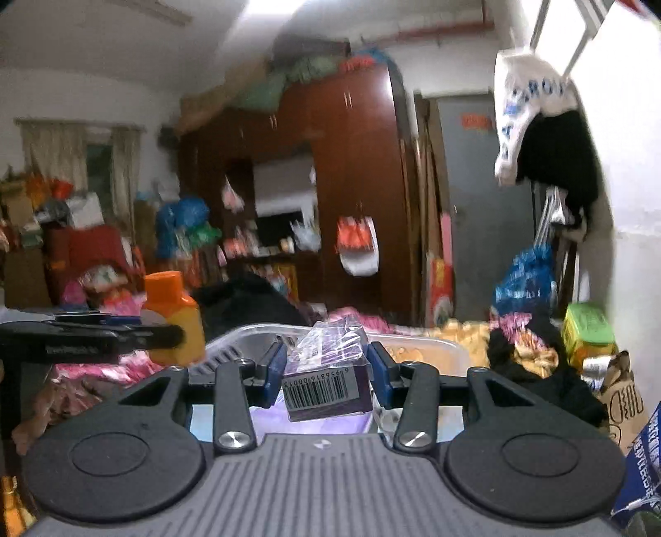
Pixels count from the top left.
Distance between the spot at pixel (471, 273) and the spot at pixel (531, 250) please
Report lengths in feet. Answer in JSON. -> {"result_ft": 3.4}
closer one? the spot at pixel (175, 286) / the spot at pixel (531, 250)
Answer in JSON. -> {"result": "spot at pixel (175, 286)"}
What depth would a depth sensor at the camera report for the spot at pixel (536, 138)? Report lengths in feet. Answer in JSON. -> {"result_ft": 2.9}
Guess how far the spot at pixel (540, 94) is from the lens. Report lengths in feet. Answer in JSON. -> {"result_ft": 2.9}
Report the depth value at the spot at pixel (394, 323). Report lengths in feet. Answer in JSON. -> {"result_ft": 8.3}
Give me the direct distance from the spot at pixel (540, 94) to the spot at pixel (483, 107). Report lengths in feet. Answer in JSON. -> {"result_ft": 5.0}
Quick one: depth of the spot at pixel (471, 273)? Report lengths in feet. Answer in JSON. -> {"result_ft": 8.1}
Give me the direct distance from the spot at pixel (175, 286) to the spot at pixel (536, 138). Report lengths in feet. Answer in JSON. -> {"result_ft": 4.1}
